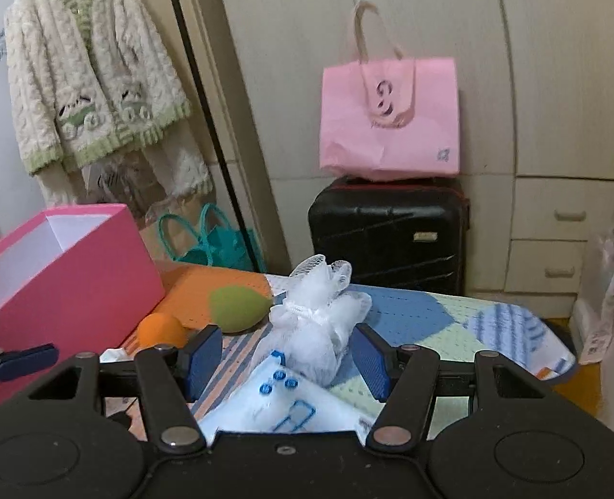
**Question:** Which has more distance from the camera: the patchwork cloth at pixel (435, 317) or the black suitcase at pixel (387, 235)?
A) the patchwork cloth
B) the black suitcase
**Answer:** B

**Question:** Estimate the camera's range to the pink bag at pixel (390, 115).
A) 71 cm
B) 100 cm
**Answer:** A

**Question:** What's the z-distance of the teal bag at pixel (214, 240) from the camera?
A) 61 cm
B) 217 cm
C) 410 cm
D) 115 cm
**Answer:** D

